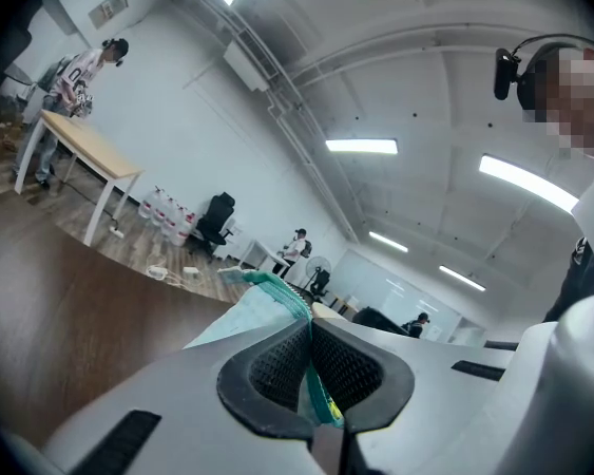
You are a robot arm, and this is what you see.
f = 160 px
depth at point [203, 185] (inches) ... 105.4
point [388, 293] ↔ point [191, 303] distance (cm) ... 532.7
